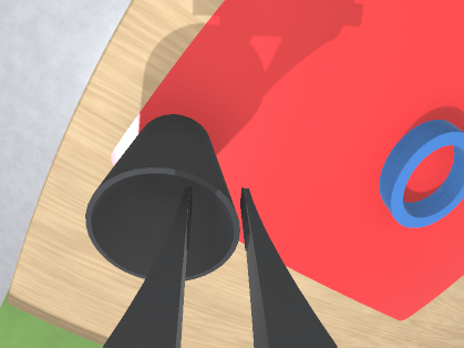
In the comparison of the roll of tape near [408, 161] and point [325, 109], the gripper's nearest is point [325, 109].
In the comparison of the cup near [156, 198] and point [54, 201], the gripper's nearest is the cup near [156, 198].
